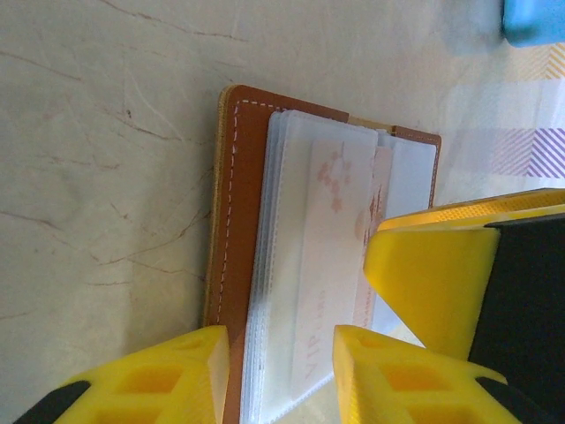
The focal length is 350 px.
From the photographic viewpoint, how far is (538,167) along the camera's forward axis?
2.054 ft

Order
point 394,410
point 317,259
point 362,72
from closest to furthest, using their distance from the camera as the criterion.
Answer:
point 394,410, point 317,259, point 362,72

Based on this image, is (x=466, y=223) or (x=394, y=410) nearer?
(x=394, y=410)

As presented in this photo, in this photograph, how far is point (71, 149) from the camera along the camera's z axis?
6.3 cm

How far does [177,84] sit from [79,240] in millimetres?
39

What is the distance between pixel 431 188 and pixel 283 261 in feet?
0.399

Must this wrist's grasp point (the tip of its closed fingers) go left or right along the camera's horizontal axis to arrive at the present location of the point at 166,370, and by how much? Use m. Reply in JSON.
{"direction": "left", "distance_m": 0.023}

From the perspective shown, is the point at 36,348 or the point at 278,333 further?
the point at 278,333

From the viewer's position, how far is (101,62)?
0.065 meters

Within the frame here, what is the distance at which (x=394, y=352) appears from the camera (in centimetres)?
7.3

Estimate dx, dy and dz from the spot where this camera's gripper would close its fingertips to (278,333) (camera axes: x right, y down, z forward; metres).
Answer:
(0.000, 0.000, 0.010)

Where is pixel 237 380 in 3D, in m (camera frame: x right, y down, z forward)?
(-0.011, 0.047, 0.096)

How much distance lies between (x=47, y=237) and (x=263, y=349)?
0.203 ft

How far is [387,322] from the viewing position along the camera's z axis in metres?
0.170

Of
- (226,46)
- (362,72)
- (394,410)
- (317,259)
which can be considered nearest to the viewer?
(394,410)

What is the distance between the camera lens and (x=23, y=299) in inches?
2.41

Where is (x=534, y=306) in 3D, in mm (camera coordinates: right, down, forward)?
(53, 19, 71)

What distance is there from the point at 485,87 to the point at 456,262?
27.6 centimetres

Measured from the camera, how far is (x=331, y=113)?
116 mm

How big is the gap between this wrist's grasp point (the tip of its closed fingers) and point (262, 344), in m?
0.007

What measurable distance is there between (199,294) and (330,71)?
3.36 inches

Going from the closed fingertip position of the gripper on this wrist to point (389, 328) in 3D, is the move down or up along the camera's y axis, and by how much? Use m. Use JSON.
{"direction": "down", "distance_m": 0.022}

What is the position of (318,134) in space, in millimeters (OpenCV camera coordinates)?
(12, -23, 100)

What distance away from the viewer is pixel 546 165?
0.620 m

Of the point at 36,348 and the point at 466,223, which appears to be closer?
the point at 36,348

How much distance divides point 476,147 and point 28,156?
0.318 m

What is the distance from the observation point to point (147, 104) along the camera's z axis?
73 millimetres
